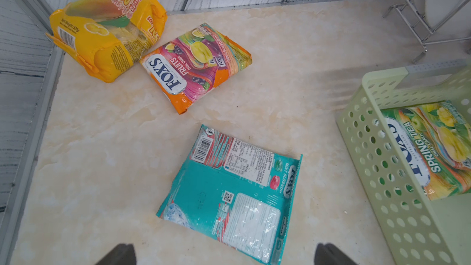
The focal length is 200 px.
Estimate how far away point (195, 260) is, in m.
0.241
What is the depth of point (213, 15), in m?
0.412
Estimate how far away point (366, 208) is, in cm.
26.1
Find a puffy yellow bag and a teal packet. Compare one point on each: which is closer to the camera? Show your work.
Puffy yellow bag: pixel (107, 27), depth ~ 32.1 cm
Teal packet: pixel (230, 196), depth ~ 25.0 cm
Comparison: 25.0 < 32.1
Closer: teal packet
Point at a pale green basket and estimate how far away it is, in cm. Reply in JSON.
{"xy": [438, 234], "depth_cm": 17.7}
